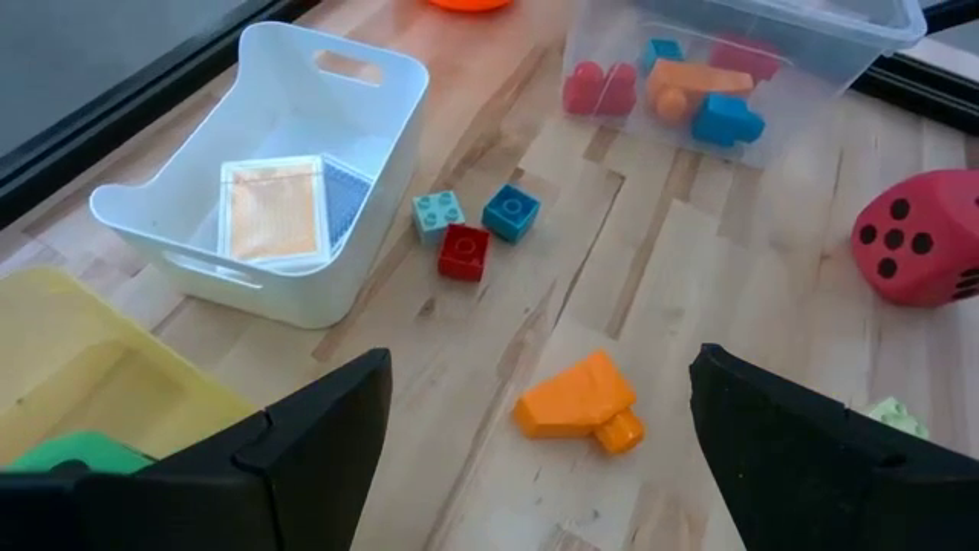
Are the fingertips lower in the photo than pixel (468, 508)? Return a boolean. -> False.
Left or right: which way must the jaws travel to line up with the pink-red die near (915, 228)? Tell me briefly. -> That's right.
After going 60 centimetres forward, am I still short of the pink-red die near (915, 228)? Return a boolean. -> false
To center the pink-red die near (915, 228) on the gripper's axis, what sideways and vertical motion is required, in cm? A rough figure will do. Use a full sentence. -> It's 30 centimetres to the right and 3 centimetres down in the gripper's frame.
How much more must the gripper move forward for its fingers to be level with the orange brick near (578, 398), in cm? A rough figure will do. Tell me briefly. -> 15 centimetres more.
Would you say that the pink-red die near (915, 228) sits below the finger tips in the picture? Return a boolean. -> False.
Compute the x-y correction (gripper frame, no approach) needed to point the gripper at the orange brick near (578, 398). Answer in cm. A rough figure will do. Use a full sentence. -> Move the gripper 4 centimetres to the right and 11 centimetres down.
